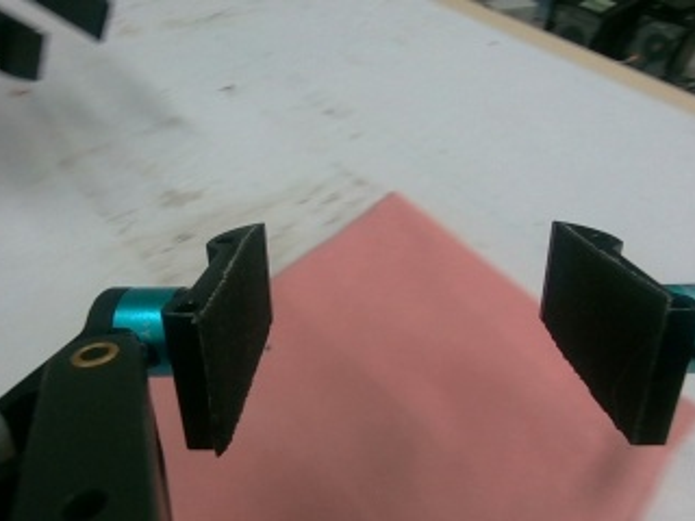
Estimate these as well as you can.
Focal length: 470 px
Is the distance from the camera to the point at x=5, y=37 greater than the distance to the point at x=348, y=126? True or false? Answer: False.
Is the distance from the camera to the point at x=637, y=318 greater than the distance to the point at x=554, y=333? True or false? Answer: False.
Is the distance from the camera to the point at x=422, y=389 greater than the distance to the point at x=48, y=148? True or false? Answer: False.
